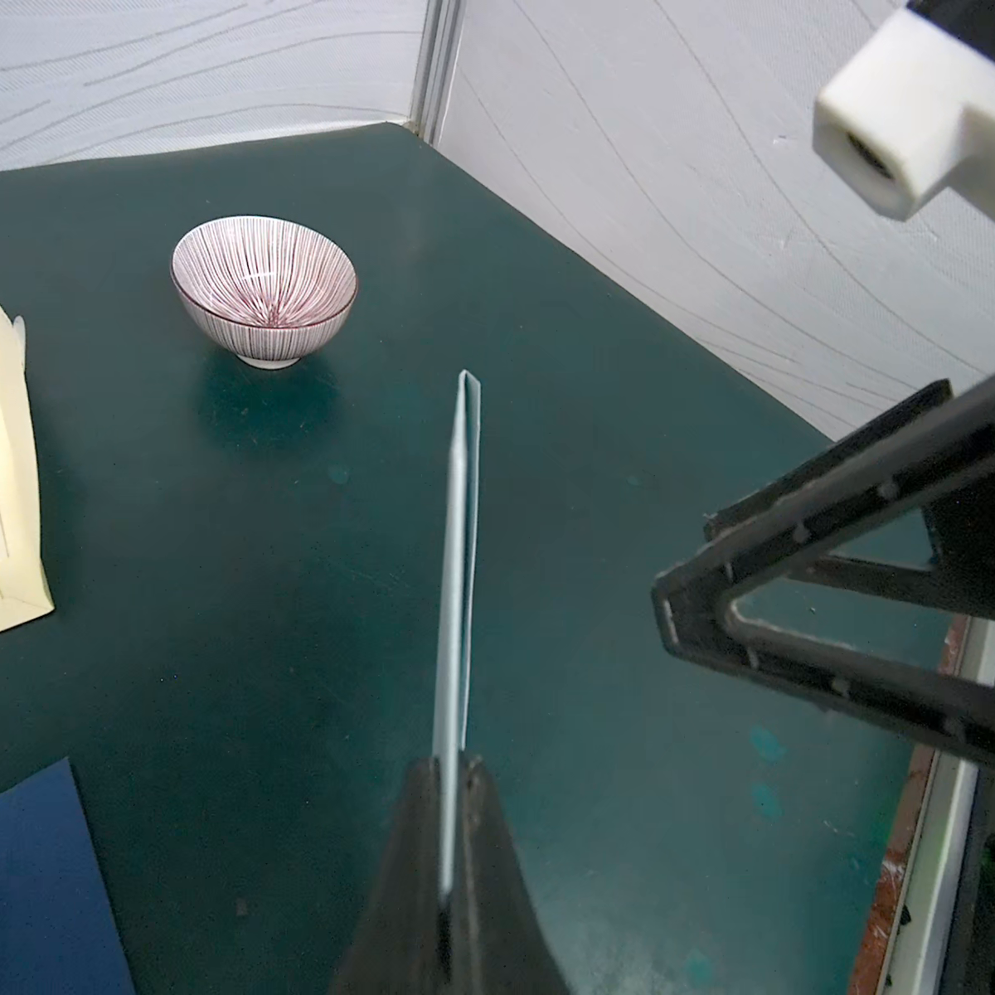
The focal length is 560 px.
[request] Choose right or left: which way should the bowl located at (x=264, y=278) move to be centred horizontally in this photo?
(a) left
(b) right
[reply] (b)
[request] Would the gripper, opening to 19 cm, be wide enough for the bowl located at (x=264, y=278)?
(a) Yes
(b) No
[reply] (a)
